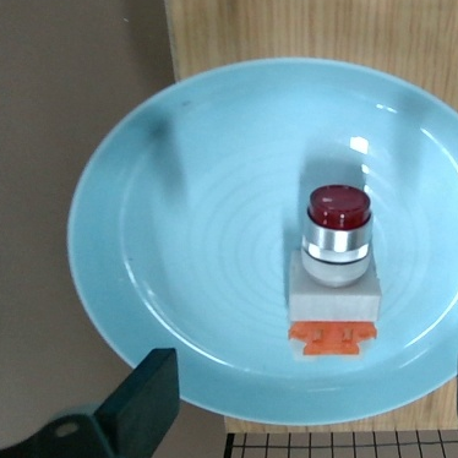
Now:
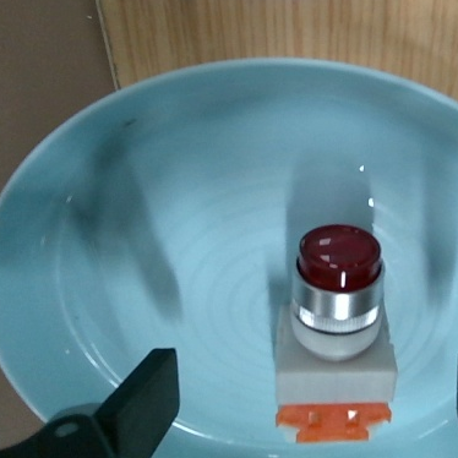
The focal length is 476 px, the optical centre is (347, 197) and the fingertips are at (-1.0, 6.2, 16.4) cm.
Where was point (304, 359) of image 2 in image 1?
[311, 285]
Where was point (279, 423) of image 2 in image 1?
[291, 337]
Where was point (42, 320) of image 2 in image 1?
[108, 258]
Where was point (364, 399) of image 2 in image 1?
[356, 319]
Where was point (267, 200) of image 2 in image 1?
[284, 165]
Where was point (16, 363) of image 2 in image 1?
[89, 293]
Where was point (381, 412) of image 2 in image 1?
[369, 330]
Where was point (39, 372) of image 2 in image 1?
[104, 300]
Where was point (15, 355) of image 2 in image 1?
[89, 284]
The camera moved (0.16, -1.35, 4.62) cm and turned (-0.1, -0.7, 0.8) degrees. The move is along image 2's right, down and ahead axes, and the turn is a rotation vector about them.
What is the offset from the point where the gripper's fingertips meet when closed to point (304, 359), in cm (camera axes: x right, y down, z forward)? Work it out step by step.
Match in image 1: (311, 285)
Lens distortion: small
Corrected for the turn = (311, 285) rotated by (0.1, 0.7, -0.8) degrees = (318, 285)
Shift in y = 285 − 359 = -74 px
Pixels from centre = 285 − 197 = 88 px
Depth = (focal length × move down − pixels from centre × move ahead) / shift = (476 × (-1.35) − 88 × 4.62) / (-74) = (-642.6 − 406.56) / (-74) = -1049.16 / (-74) = 14.2 cm
Right of the camera = (x − centre x) × depth / focal length = (304 − 347) × 14.2 / 476 = -1.3 cm
Down from the camera = (y − centre y) × depth / focal length = (359 − 197) × 14.2 / 476 = 4.8 cm
Offset = (right, down, depth) − fingertips = (-1.3, 4.8, 14.2) − (-1.0, 6.2, 16.4) = (-0.3, -1.4, -2.2) cm
Would closing now pinch that exact spot? maybe
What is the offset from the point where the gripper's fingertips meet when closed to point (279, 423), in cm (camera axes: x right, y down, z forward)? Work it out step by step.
Match in image 1: (291, 337)
Lens distortion: small
Corrected for the turn = (291, 337) rotated by (0.1, 0.7, -0.8) degrees = (299, 337)
Shift in y = 337 − 423 = -86 px
Pixels from centre = 337 − 197 = 140 px
Depth = (focal length × move down − pixels from centre × move ahead) / shift = (476 × (-1.35) − 140 × 4.62) / (-86) = (-642.6 − 646.8) / (-86) = -1289.4 / (-86) = 15.0 cm
Right of the camera = (x − centre x) × depth / focal length = (279 − 347) × 15.0 / 476 = -2.1 cm
Down from the camera = (y − centre y) × depth / focal length = (423 − 197) × 15.0 / 476 = 7.1 cm
Offset = (right, down, depth) − fingertips = (-2.1, 7.1, 15.0) − (-1.0, 6.2, 16.4) = (-1.1, 0.9, -1.4) cm
Would closing now pinch that exact spot? yes
